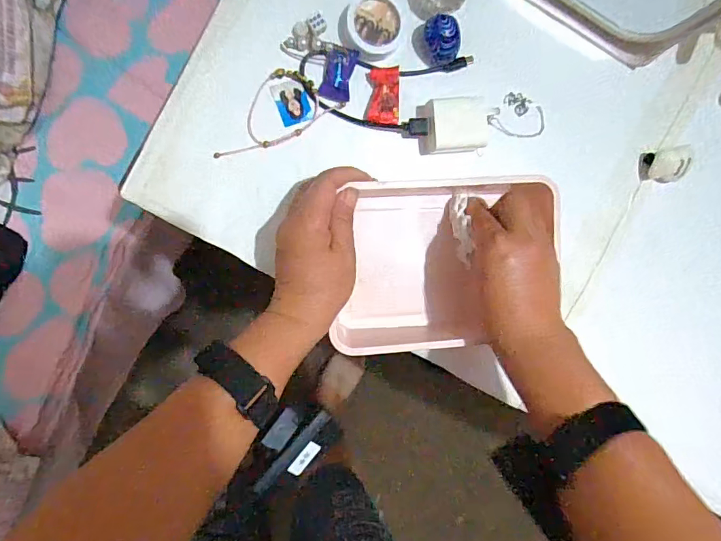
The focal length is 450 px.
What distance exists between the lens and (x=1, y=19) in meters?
0.504

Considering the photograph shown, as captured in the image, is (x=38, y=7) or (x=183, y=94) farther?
(x=38, y=7)

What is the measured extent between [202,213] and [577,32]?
15.17 inches

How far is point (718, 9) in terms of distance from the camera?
0.367 meters

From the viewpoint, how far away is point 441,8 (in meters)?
0.390

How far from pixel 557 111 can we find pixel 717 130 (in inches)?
7.75

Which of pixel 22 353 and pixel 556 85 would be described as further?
pixel 22 353

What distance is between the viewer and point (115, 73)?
2.155 ft

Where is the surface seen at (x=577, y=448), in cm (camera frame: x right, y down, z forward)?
(13.9, 11.5, 29.2)

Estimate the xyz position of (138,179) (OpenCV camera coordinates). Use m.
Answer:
(-0.187, -0.077, 0.383)

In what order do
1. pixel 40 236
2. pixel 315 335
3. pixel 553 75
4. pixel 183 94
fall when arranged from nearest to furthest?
pixel 315 335
pixel 183 94
pixel 553 75
pixel 40 236

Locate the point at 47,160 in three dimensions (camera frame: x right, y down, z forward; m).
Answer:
(-0.445, -0.156, 0.646)

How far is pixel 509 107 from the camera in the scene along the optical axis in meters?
0.432

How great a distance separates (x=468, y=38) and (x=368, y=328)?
0.913 ft

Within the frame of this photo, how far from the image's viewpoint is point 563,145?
1.472 feet

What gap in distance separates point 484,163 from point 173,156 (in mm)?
281

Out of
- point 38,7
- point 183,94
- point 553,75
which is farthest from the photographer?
point 38,7

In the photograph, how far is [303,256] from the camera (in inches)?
13.19

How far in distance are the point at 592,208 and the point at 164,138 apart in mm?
409

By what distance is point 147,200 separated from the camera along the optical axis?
15.15 inches

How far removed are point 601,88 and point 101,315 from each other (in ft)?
2.377

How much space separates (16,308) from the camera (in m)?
0.673

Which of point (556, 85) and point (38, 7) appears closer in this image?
point (556, 85)
